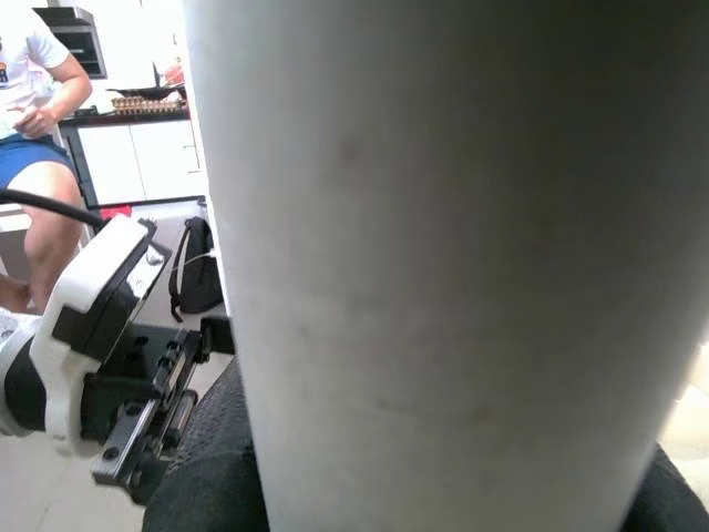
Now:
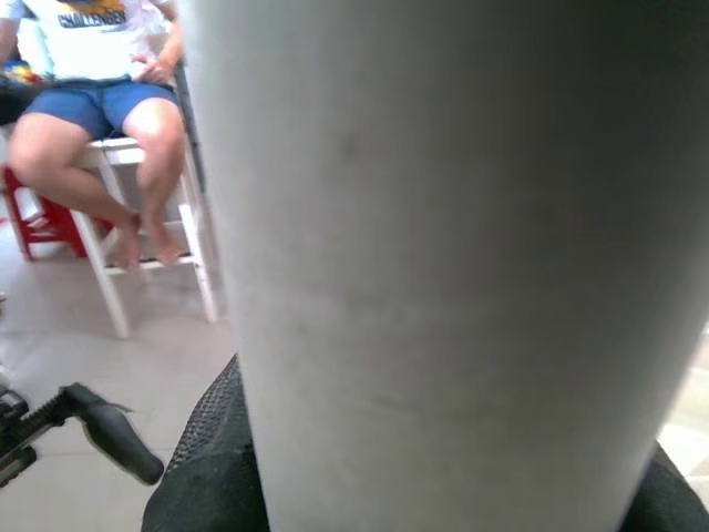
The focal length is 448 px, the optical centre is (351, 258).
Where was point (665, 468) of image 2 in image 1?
on the gripper
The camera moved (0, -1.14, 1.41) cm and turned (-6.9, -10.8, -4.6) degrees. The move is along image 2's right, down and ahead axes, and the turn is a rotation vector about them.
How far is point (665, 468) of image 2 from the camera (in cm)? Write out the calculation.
Match in image 1: it moves with the camera, so can't triangulate
Estimated depth ≈ 7.1 cm
